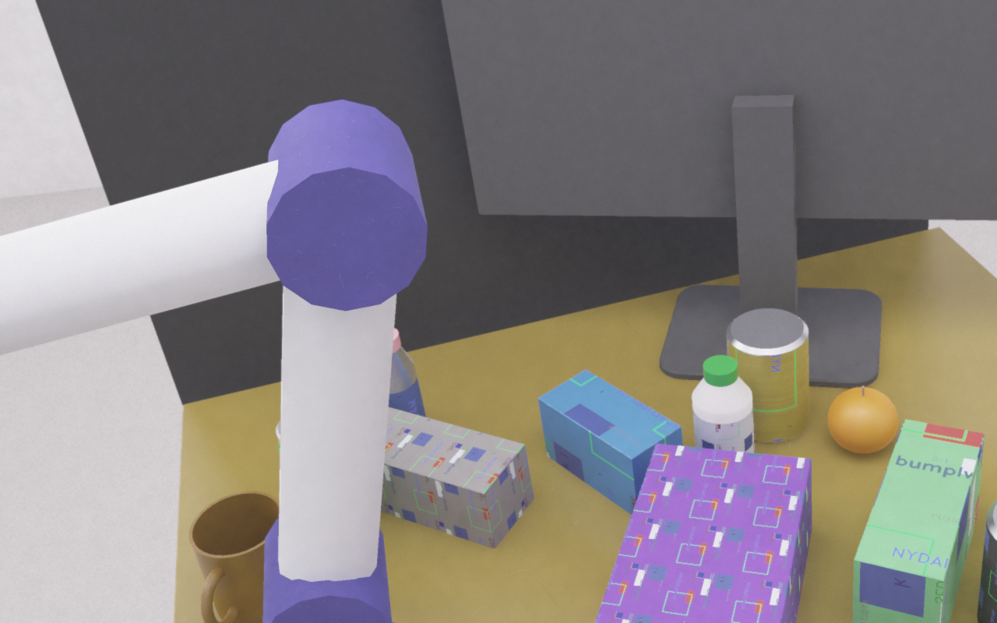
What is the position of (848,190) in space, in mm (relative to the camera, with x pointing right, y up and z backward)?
(337, 117, -1161)

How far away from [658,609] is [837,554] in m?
0.212

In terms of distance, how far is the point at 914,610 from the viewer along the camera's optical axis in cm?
88.2

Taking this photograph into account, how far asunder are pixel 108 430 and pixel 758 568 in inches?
90.62

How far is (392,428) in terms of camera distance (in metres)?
1.136

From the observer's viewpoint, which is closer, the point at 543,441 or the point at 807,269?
the point at 543,441

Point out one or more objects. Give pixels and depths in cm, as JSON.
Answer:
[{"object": "box", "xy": [604, 435], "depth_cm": 107.4}, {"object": "mug", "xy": [236, 571], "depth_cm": 100.4}]

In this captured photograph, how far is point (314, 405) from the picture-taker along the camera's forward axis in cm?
76.0

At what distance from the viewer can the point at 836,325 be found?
4.161 feet

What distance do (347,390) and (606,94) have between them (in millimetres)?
534

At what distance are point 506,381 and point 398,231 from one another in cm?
61.8

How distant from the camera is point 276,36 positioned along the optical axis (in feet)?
3.923

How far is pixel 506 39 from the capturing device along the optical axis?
3.847 ft

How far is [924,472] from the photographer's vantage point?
3.106 ft

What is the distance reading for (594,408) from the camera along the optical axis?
43.65 inches

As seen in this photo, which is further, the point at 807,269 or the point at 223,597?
the point at 807,269

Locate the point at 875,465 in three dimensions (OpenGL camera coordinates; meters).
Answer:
(0.343, -0.140, -1.097)
